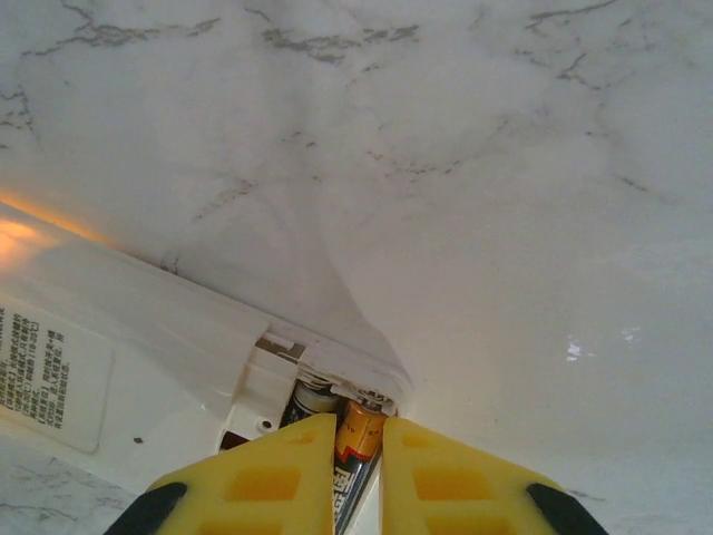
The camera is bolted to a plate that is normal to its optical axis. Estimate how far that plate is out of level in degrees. 19 degrees
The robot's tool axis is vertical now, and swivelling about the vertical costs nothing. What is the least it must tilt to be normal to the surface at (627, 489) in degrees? 0 degrees
